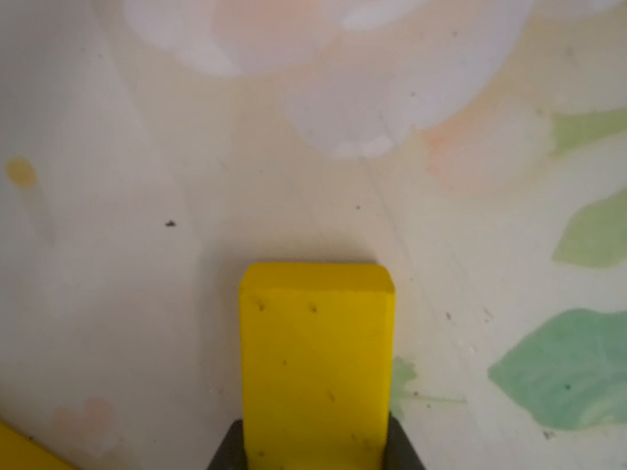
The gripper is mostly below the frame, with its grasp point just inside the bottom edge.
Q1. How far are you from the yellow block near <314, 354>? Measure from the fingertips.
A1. 1.3 in.

